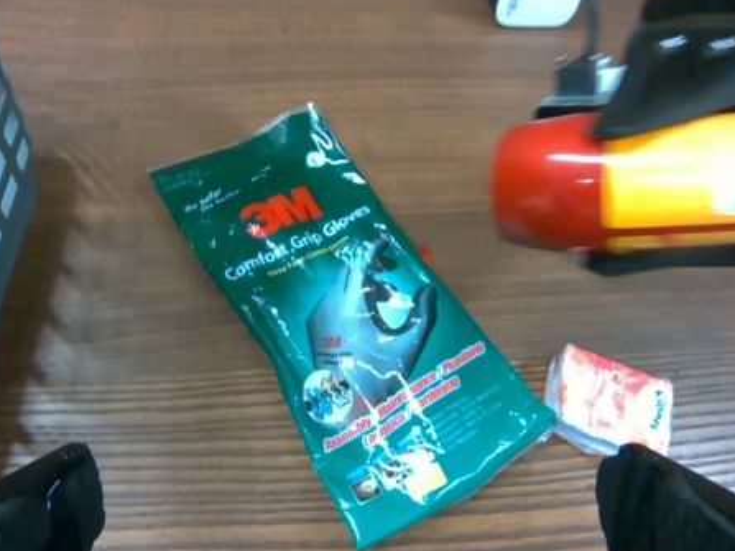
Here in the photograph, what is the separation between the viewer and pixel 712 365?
0.383 meters

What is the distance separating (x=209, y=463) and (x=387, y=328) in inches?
5.26

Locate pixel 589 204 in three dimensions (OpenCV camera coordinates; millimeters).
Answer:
(89, -28, 216)

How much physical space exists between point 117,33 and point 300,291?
0.315m

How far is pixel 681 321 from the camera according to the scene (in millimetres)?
399

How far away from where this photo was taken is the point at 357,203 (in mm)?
387

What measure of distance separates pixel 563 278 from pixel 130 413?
31.3 centimetres

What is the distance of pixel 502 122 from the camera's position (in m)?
0.481

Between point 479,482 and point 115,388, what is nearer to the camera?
point 479,482

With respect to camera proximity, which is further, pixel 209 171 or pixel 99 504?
pixel 209 171

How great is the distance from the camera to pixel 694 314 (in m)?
0.403

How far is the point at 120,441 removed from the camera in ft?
1.002

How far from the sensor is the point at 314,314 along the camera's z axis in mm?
342

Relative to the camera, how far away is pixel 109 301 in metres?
0.346

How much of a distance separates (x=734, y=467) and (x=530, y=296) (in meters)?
0.169

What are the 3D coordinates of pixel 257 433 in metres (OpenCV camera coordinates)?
(-0.066, 0.095, 0.318)

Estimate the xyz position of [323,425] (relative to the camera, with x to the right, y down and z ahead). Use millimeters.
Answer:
(-26, 87, 309)

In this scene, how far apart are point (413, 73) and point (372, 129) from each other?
3.38 inches

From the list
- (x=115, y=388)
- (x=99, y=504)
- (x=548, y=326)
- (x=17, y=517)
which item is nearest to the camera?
(x=17, y=517)

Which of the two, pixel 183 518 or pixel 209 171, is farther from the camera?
pixel 209 171

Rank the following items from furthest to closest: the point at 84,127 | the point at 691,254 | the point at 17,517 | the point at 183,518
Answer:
the point at 84,127 > the point at 183,518 > the point at 691,254 > the point at 17,517

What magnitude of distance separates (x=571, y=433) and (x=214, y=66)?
1.338 feet

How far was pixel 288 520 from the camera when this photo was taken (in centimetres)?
29.7
